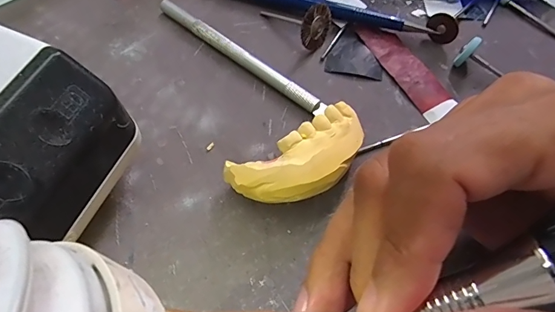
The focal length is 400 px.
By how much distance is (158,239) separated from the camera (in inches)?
6.88

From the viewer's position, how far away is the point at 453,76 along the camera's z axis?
21.9 centimetres

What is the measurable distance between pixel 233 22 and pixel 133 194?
0.119 m

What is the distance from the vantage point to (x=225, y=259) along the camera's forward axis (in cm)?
17.2

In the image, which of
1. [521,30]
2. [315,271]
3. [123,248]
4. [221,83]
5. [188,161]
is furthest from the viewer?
[521,30]

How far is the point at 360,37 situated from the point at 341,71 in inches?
1.05

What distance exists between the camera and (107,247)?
0.172 metres

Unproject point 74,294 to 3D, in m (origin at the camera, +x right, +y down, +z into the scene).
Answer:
(-0.033, 0.022, 0.063)

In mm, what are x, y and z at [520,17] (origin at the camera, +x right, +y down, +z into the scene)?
(142, -81, 239)

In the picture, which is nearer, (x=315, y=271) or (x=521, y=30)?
(x=315, y=271)

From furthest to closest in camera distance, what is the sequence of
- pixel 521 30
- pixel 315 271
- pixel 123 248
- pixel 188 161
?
1. pixel 521 30
2. pixel 188 161
3. pixel 123 248
4. pixel 315 271

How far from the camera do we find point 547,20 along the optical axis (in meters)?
0.238

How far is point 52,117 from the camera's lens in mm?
134

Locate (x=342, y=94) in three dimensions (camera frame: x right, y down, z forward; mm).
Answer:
(34, -33, 213)

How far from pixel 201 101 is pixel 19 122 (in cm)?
9.6

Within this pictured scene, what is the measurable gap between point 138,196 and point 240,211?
4.9cm

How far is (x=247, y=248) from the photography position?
17.4 centimetres

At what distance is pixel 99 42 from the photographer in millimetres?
227

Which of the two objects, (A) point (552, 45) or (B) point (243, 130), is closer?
(B) point (243, 130)

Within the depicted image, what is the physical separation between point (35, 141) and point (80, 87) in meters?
0.024

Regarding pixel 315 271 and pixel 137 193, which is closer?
pixel 315 271

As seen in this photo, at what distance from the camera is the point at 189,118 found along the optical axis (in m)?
0.204

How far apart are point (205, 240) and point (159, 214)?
0.025 meters
